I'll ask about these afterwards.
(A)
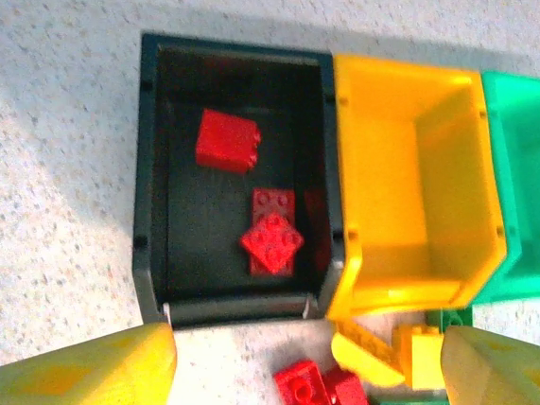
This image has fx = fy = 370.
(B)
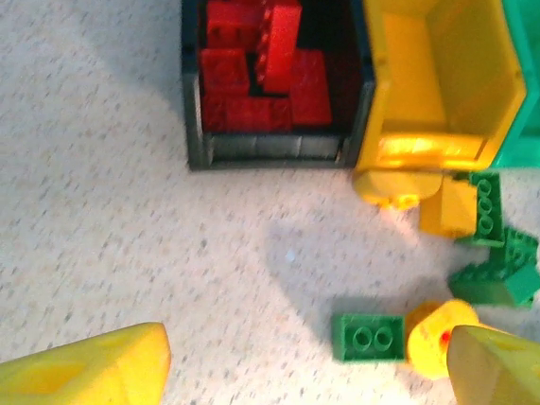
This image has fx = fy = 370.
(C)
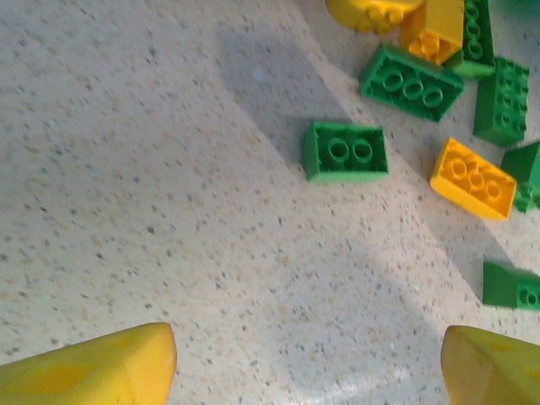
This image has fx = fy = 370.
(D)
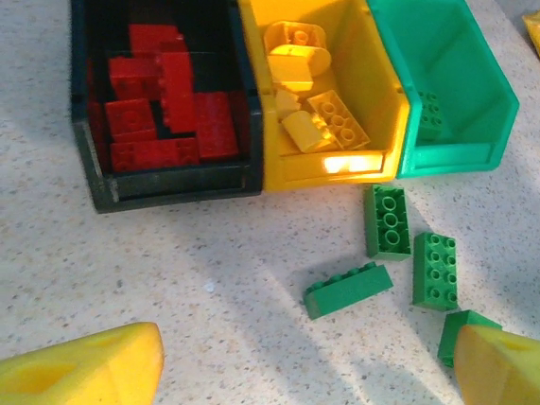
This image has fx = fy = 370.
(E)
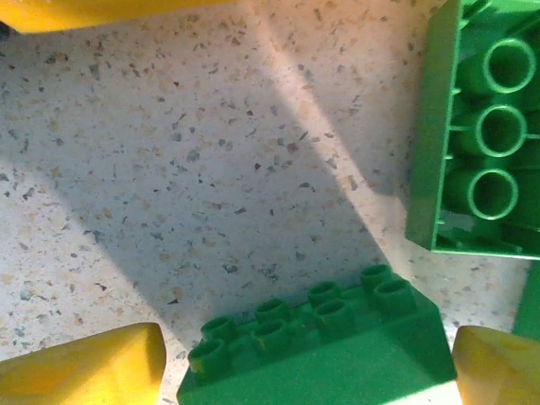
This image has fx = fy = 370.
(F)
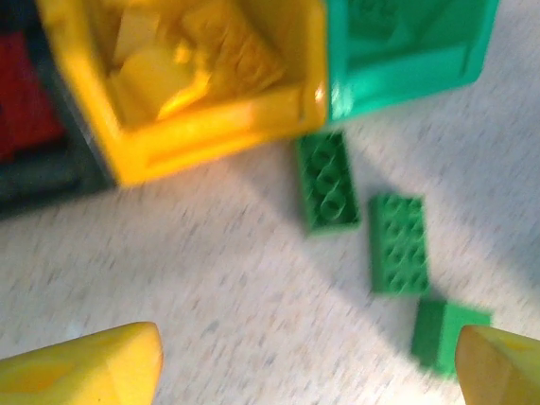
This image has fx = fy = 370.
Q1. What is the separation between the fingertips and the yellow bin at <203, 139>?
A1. 0.136 m

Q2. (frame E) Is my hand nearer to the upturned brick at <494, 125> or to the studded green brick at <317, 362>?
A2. the studded green brick

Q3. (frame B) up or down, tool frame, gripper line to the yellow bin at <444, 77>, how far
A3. up by 0.027 m

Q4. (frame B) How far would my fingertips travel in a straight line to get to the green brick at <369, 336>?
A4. 0.178 m

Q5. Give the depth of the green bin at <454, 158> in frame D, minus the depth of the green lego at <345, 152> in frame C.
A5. 0.121 m

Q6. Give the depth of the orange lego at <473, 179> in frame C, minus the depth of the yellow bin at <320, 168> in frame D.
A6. -0.040 m

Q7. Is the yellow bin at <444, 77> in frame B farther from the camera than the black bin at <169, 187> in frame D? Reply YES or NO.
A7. YES

